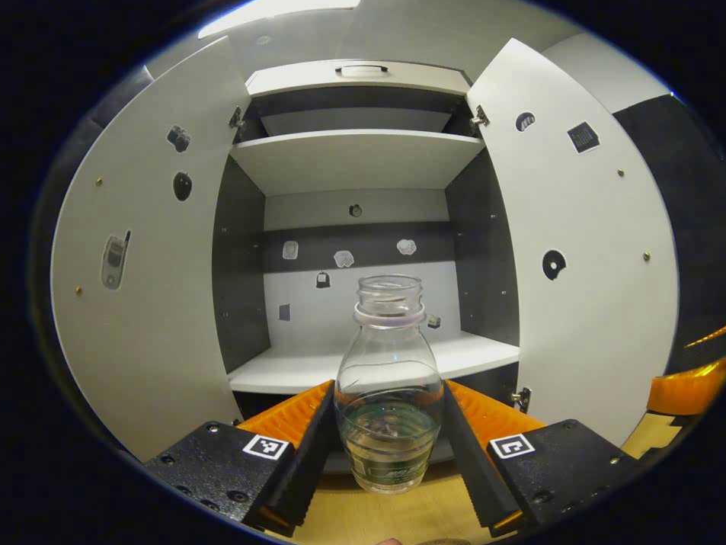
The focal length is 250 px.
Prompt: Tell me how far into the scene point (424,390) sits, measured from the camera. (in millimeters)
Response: Around 108 mm.

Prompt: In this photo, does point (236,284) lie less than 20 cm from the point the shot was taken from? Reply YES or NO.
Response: NO.

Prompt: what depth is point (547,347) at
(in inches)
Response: Around 10 in.

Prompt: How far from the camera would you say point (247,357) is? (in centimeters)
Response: Around 41 cm.

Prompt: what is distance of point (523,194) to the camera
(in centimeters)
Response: Around 28 cm.

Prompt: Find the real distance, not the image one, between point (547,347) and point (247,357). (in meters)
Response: Around 0.51 m.

